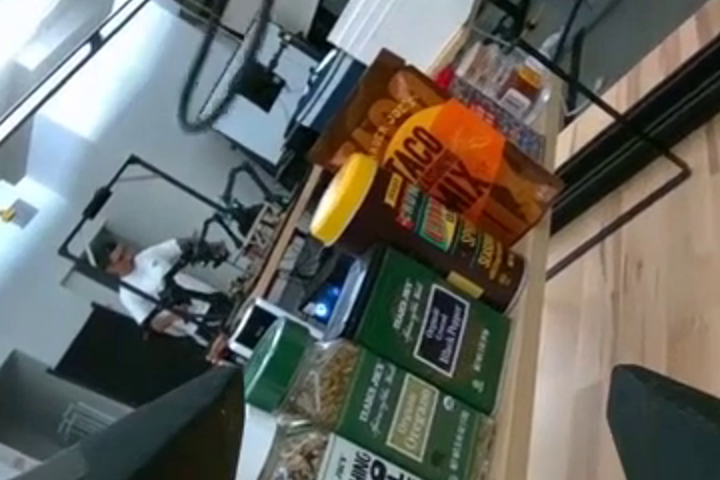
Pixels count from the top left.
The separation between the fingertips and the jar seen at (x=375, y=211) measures 210 mm.
